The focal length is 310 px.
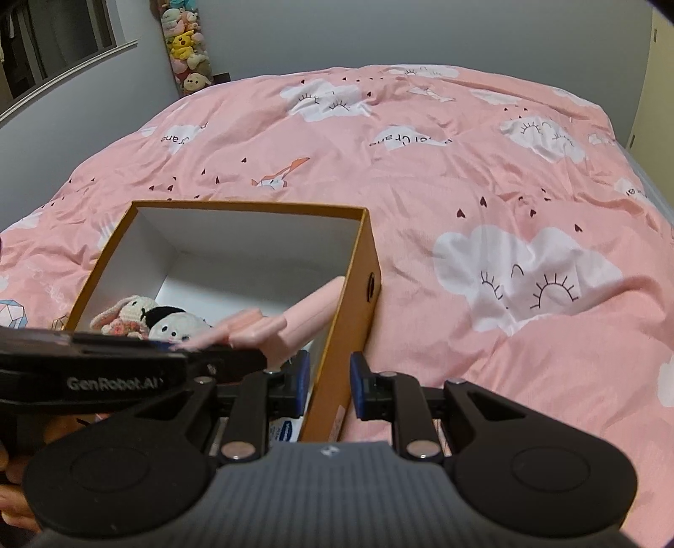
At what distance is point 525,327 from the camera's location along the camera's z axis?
10.51 inches

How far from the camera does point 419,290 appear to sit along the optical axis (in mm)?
300

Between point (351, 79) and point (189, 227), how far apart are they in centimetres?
63.7

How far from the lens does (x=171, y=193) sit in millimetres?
529

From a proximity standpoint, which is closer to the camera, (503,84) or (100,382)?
(100,382)

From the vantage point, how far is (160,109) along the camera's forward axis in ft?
5.50

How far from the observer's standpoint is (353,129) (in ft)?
2.02

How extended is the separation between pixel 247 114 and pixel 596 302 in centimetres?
72.8

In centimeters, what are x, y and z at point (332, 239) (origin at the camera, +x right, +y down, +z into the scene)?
(0.1, -3.9, 28.1)

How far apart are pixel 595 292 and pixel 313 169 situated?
0.46 meters

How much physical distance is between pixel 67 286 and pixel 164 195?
24.9 centimetres

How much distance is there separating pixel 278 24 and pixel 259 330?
2101mm

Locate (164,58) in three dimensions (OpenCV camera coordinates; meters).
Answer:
(-1.145, -1.542, 1.525)

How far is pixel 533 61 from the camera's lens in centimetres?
126.8

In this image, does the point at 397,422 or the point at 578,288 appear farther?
the point at 578,288

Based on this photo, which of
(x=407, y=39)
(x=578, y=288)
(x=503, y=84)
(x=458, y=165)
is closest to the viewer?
(x=578, y=288)

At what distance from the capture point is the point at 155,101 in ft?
5.23

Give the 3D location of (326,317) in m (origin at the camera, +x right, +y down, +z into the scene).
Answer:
(-0.003, 0.022, 0.200)

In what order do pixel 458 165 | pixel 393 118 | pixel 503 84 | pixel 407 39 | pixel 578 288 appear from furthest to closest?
pixel 407 39
pixel 503 84
pixel 393 118
pixel 458 165
pixel 578 288

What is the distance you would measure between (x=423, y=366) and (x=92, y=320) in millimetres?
351

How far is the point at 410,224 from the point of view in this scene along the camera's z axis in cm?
33.6

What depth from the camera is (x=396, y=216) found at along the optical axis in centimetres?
34.8

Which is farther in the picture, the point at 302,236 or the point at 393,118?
the point at 393,118
